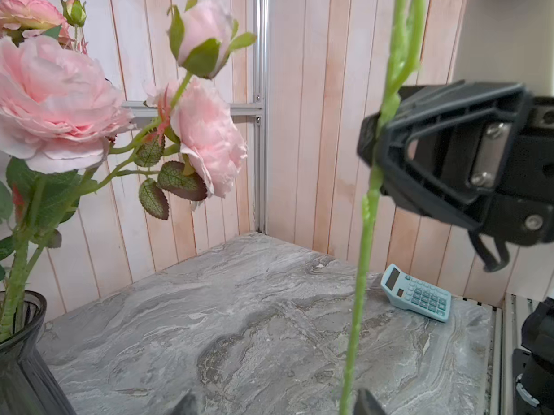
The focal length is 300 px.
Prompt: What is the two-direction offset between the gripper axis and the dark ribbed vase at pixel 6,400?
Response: left 23.5 centimeters, down 15.3 centimeters

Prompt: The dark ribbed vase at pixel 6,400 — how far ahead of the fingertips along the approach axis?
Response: approximately 11.0 centimeters

